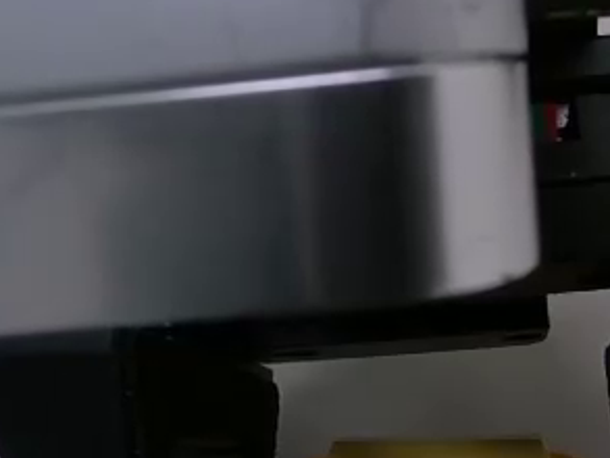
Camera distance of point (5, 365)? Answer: Around 0.094 meters.
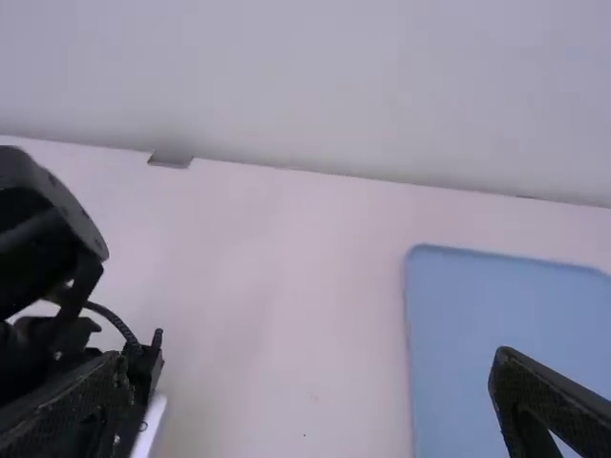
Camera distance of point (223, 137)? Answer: Around 0.600 meters.
